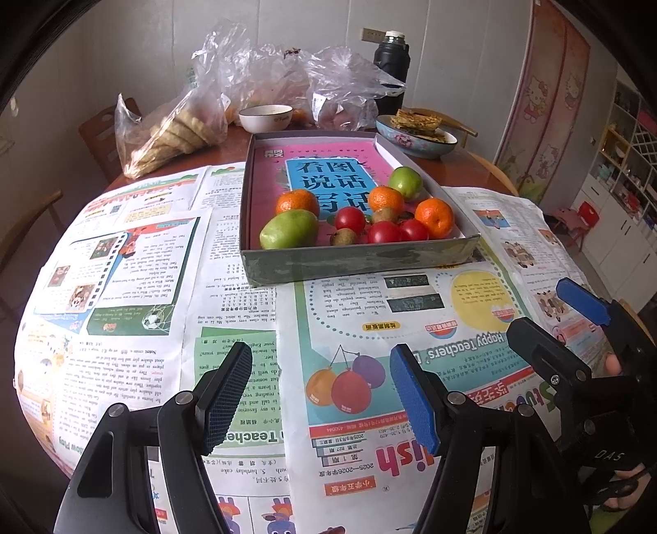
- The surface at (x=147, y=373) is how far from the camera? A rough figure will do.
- It's 0.15 m away.
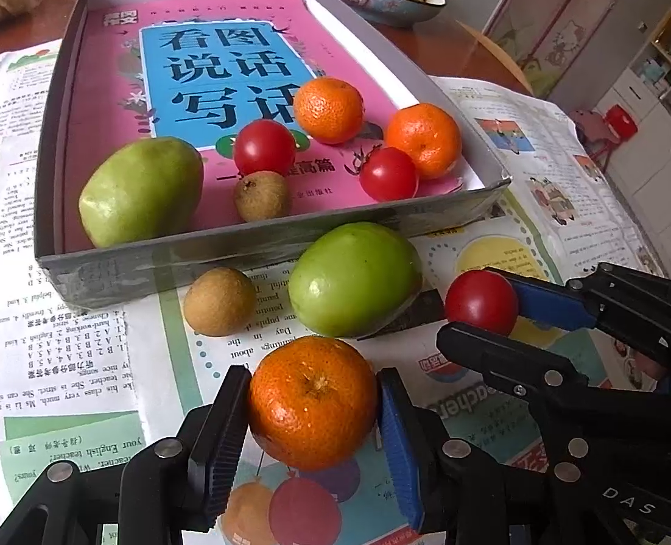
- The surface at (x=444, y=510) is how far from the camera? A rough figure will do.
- It's 0.07 m away.
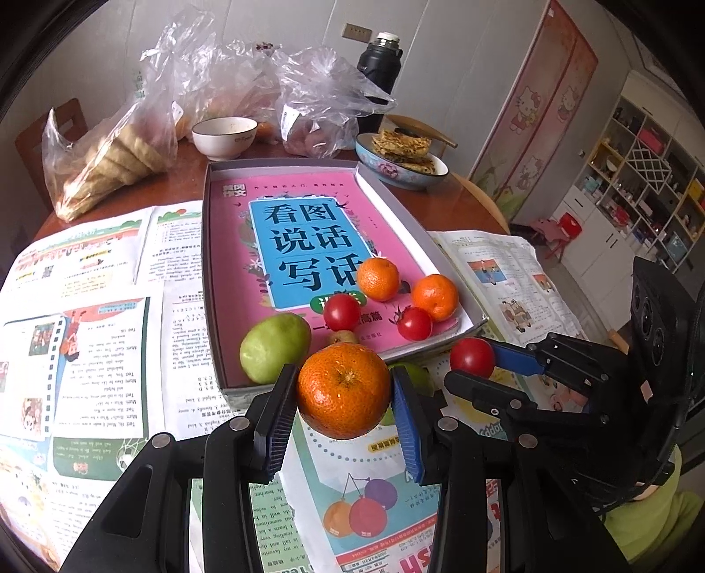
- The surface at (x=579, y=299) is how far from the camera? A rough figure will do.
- It's 1.98 m away.
